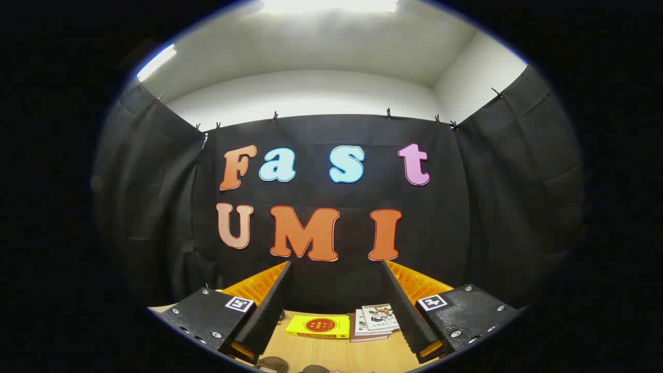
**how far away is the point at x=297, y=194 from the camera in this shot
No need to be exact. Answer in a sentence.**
From the lens, the point at x=297, y=194 is about 37in away.

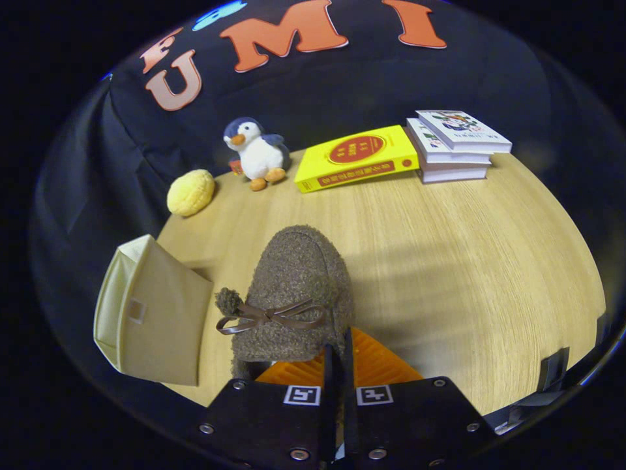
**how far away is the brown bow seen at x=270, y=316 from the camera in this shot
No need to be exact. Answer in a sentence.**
From the lens, the brown bow seen at x=270, y=316 is about 5in away.

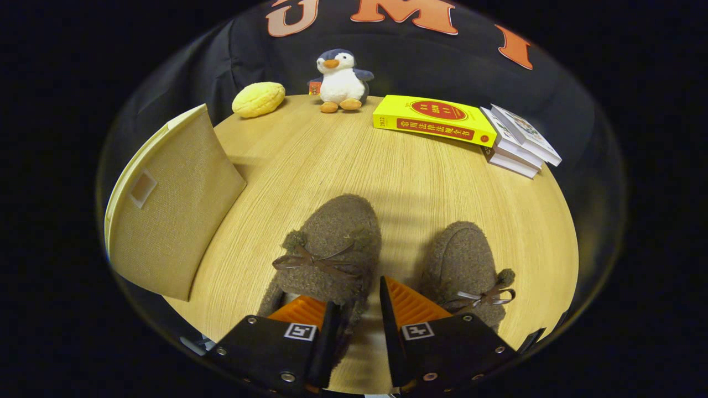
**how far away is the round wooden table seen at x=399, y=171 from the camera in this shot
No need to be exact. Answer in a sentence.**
From the lens, the round wooden table seen at x=399, y=171 is about 11in away.

